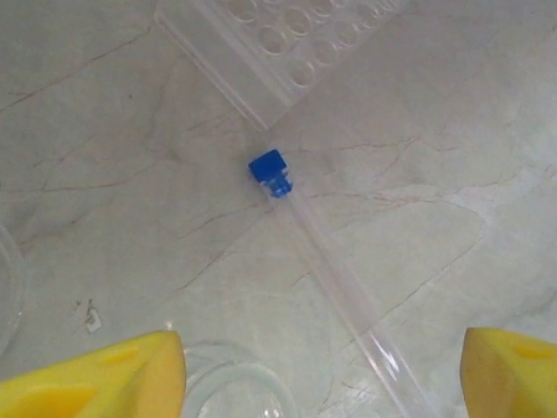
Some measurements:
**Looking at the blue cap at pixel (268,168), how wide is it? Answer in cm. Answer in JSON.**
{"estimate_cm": 1.4}

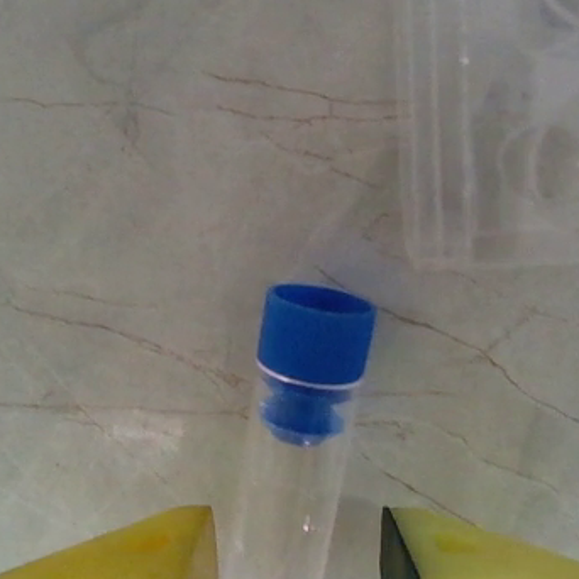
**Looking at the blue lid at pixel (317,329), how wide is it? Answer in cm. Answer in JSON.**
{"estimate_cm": 1.5}

